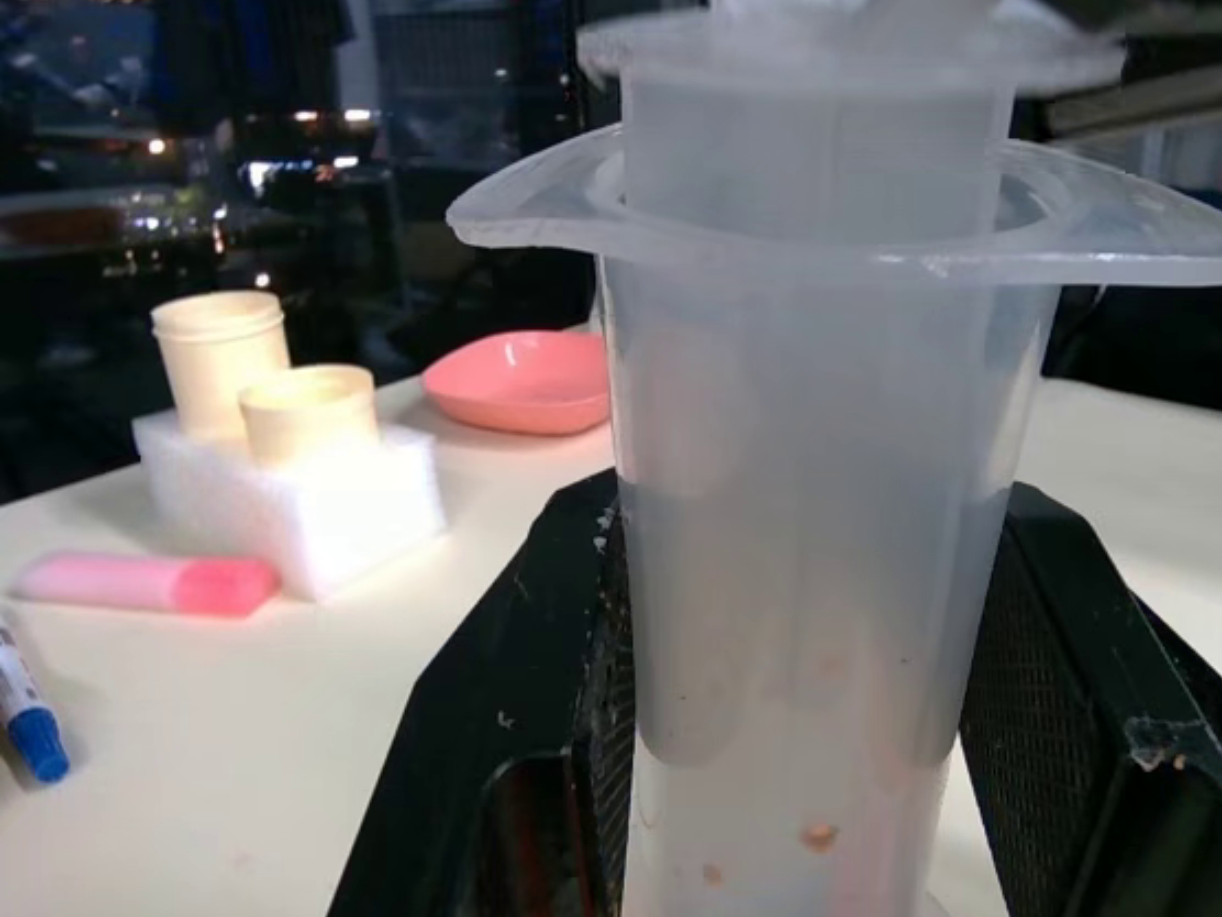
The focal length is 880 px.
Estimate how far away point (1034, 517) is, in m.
0.078
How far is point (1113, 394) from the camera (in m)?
0.740
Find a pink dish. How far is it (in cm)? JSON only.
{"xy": [528, 379], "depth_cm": 65.2}
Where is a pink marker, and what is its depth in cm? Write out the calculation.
Location: (143, 579)
Edges: (146, 611), (147, 558)
Apparent size = √((147 − 146)² + (611 − 558)²) = 53 px
Actual size ≈ 2.5 cm
Depth = focal length × actual size / apparent size = 880 × 2.5 / 53 = 41.5 cm
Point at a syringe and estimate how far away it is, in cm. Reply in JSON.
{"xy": [812, 553], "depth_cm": 7.0}
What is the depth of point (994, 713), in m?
0.078
